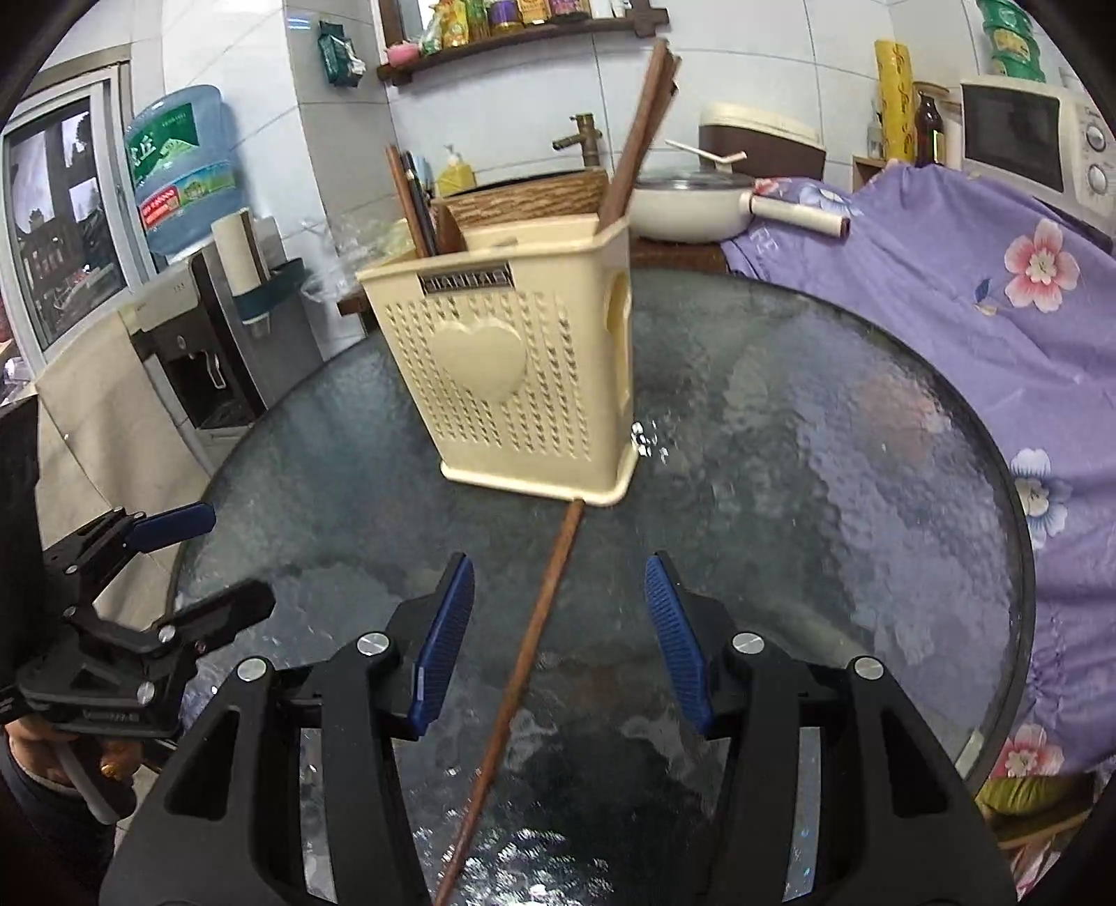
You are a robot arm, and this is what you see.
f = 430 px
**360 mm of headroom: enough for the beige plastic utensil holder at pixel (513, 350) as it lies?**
yes

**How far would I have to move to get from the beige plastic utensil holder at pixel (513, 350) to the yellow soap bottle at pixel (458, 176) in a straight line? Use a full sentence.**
Measured point to point, the beige plastic utensil holder at pixel (513, 350) and the yellow soap bottle at pixel (458, 176) are 1043 mm apart.

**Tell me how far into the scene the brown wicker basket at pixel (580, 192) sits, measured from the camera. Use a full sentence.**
The camera sees the brown wicker basket at pixel (580, 192) at a depth of 706 mm.

